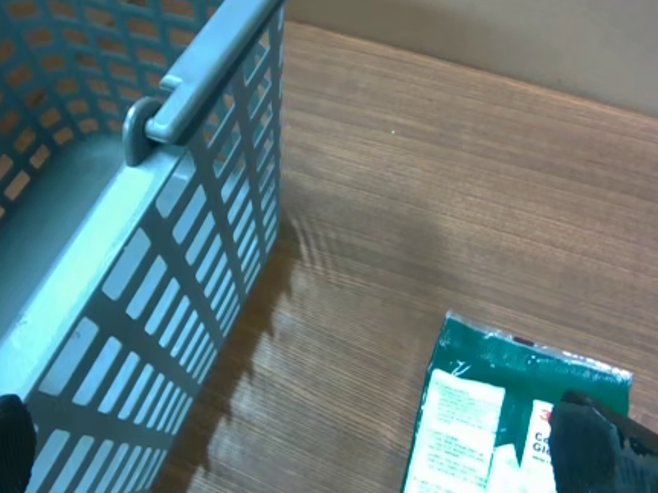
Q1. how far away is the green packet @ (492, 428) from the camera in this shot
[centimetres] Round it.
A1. 35 cm from the camera.

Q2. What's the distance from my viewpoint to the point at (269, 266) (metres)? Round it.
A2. Depth: 0.43 m.

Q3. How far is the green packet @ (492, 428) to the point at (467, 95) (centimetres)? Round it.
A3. Estimated: 32 cm.

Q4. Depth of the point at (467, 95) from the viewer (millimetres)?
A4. That's 510 mm.

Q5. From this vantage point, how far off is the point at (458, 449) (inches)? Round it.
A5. Approximately 14 in.

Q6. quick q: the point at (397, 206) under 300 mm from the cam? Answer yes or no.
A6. No.

